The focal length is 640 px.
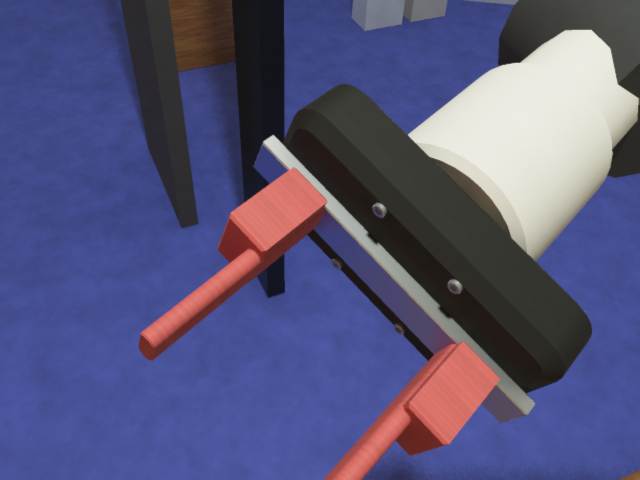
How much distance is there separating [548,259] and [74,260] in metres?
1.08

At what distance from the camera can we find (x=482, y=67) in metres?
2.09

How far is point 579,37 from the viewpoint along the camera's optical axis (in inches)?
10.81

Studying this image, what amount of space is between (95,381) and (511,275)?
1146mm

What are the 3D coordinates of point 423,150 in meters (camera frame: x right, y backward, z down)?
(0.036, -0.220, -0.031)

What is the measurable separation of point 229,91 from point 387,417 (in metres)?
1.84

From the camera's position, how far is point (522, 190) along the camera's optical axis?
0.21m

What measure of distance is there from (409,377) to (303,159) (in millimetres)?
1077

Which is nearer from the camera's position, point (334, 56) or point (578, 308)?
point (578, 308)

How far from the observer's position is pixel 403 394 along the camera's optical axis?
7.98 inches

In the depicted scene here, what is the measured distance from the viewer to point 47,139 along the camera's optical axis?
1731mm

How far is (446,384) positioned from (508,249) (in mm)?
47

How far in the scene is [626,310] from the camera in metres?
1.38

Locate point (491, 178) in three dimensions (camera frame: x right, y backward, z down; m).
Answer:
(0.056, -0.209, -0.020)

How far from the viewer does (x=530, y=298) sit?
0.20 metres

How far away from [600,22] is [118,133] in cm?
164.6

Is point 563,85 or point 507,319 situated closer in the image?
point 507,319

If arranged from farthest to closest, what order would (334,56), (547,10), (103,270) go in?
(334,56), (103,270), (547,10)

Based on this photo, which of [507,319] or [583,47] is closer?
[507,319]

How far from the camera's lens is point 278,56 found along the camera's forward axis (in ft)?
3.20

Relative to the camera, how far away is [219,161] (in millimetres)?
1692

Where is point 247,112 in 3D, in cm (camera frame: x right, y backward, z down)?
(-12.7, -111.5, -22.3)

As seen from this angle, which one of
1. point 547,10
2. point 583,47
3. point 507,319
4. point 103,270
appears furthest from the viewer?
point 103,270
